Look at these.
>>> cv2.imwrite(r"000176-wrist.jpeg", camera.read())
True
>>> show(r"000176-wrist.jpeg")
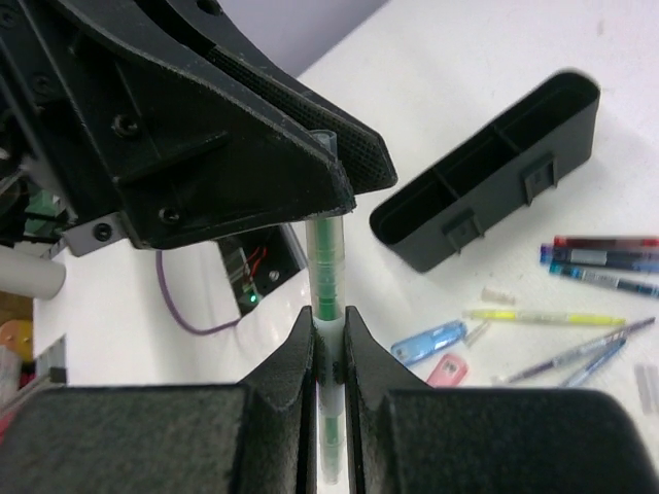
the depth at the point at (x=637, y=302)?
36.7 cm

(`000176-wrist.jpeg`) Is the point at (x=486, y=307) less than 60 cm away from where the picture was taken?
Yes

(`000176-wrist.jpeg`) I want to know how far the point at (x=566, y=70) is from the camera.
36.9 cm

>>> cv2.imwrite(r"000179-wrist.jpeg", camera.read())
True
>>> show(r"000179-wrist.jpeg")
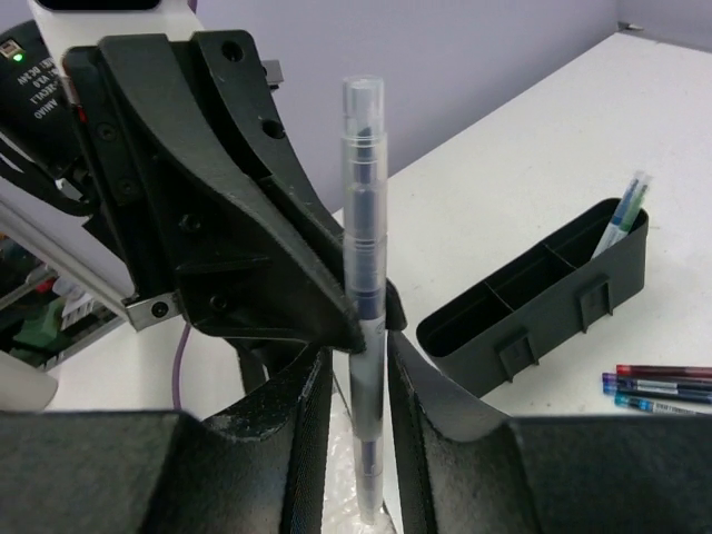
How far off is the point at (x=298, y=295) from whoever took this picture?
12.0 cm

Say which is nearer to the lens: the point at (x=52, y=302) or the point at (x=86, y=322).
The point at (x=86, y=322)

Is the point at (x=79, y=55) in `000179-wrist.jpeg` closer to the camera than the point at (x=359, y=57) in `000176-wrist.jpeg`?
Yes

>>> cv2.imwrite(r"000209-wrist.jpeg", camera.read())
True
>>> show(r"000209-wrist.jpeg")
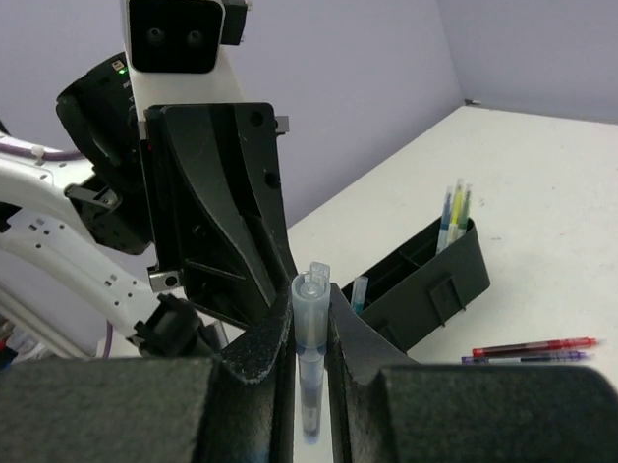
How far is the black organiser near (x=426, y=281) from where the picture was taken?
42.7 cm

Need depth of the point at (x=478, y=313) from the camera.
45.5 cm

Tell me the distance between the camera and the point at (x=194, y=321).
54.6 cm

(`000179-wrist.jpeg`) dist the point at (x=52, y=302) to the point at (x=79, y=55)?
142.9 cm

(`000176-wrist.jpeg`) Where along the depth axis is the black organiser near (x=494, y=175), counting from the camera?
37.1 cm

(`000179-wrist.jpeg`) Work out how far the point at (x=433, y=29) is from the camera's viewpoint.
69.9 cm

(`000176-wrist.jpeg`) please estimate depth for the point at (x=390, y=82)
60.4 cm

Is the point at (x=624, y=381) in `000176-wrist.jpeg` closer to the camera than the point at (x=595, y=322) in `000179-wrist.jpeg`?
Yes

